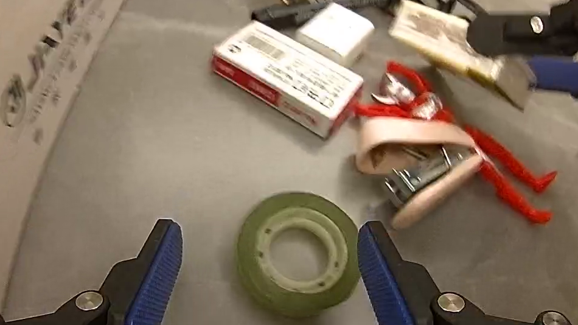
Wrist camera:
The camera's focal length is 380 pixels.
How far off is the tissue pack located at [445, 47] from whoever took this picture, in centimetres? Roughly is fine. 17 centimetres
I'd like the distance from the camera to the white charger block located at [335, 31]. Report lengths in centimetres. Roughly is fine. 20 centimetres
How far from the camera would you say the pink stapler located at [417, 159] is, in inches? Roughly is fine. 6 inches
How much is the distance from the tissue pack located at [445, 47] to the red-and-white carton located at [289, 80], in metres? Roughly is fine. 0.08 metres
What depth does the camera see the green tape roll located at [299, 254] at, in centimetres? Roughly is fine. 14 centimetres
